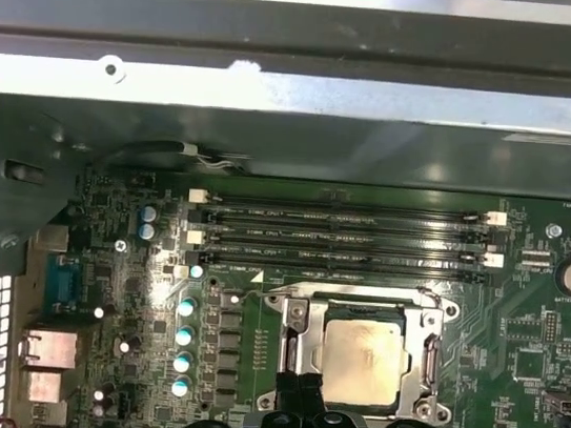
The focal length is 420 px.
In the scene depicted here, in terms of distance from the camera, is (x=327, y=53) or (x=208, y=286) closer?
(x=327, y=53)

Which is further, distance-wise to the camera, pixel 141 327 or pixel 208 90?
pixel 141 327

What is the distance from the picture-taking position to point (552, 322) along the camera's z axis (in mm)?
224

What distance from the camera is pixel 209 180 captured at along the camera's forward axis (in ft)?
0.716

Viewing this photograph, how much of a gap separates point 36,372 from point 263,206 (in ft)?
0.438

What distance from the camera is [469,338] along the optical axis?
8.71 inches

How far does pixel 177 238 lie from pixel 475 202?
0.515ft

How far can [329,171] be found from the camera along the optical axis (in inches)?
7.62

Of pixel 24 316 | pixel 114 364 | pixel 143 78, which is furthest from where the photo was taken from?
pixel 114 364

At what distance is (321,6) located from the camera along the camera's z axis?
0.234ft

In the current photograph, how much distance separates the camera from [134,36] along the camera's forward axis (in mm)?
71

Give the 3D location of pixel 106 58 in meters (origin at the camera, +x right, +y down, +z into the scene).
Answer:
(-0.031, -0.027, 0.071)

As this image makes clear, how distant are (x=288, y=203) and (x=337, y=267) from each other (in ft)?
0.138

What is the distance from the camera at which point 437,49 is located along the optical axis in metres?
0.072

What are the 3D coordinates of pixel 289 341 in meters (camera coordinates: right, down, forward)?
(0.002, 0.065, 0.212)

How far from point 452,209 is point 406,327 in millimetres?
66

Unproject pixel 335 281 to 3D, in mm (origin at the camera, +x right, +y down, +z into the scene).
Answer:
(26, 35, 219)

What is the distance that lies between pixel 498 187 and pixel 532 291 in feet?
0.211

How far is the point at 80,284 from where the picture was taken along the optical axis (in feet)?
0.699

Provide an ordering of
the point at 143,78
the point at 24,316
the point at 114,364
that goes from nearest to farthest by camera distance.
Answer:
the point at 143,78
the point at 24,316
the point at 114,364

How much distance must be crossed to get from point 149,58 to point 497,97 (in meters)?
0.060

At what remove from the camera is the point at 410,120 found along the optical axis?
7.3 centimetres

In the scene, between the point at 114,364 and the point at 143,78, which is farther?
the point at 114,364
